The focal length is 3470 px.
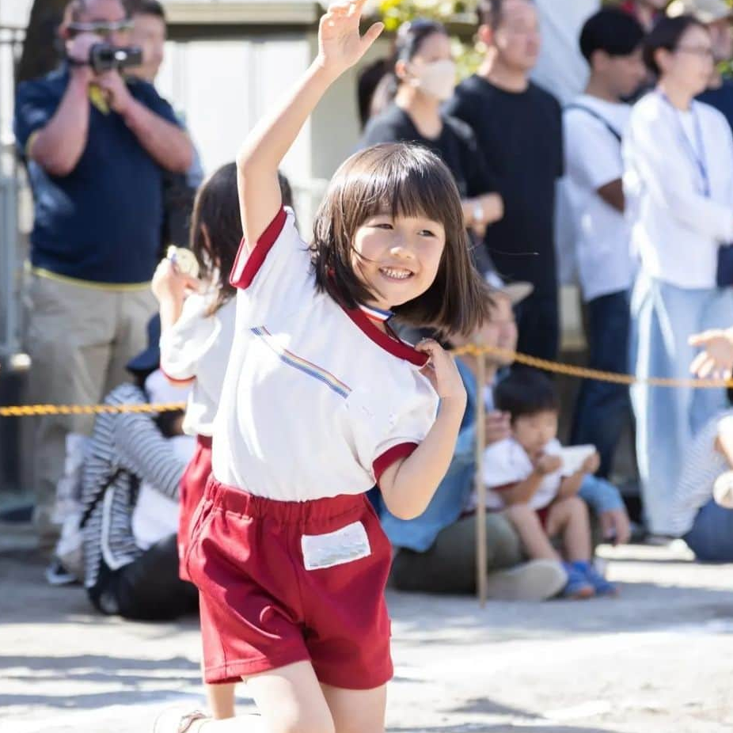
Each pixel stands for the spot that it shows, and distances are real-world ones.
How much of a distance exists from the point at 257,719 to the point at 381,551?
0.45 m

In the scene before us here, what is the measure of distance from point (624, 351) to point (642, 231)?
34.9 inches

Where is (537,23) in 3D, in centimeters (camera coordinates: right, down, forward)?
(79, -159, 1613)

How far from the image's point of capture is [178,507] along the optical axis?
41.2 ft

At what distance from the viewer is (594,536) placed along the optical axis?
46.7 ft

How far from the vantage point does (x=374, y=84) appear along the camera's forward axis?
1751cm

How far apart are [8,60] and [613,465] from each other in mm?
6102

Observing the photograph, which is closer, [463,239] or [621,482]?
[463,239]

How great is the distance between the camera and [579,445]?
16685 millimetres

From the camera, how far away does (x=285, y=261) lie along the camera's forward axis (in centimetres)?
699

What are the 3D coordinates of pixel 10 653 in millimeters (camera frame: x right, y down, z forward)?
(-1185, 956, 11548)

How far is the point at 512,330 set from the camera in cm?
1474

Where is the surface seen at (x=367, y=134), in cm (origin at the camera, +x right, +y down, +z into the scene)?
(1, -100, 1496)

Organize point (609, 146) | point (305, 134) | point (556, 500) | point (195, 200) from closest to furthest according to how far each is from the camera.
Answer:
point (195, 200), point (556, 500), point (609, 146), point (305, 134)

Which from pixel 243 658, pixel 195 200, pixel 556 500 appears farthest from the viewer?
pixel 556 500

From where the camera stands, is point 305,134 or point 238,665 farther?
point 305,134

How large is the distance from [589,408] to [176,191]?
259cm

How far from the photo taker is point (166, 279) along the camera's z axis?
30.4 ft

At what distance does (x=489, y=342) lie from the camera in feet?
47.9

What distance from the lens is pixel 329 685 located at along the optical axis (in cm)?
695

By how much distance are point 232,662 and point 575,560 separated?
7.22 metres

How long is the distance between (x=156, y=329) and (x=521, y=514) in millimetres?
1636

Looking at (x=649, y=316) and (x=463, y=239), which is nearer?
(x=463, y=239)
